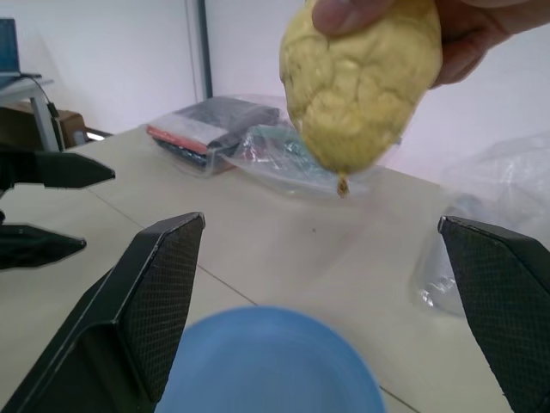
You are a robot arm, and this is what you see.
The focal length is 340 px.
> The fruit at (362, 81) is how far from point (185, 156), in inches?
20.6 in
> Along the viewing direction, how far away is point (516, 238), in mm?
76 mm
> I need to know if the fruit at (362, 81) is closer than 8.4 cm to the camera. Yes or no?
no
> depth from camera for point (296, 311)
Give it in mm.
353 mm
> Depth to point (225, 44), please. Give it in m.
0.832 m
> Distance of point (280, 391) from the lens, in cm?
27.9 cm
